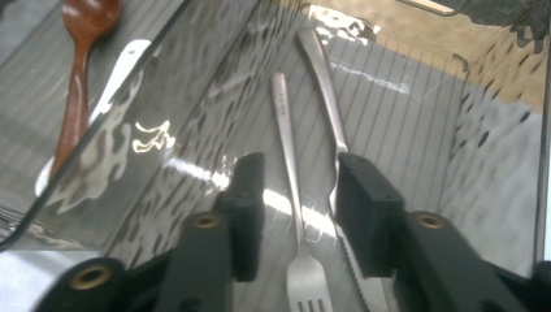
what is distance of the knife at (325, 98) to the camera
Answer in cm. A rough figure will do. It's roughly 21 centimetres from the lens.
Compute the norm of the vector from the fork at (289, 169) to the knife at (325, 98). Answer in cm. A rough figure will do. My estimate is 6 centimetres.
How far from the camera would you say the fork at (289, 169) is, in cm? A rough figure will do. That's 19 centimetres.
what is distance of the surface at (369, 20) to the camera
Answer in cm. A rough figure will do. 24 centimetres or so.
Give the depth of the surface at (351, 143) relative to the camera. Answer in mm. I'd say 204 millimetres.
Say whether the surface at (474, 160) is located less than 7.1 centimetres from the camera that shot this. No.
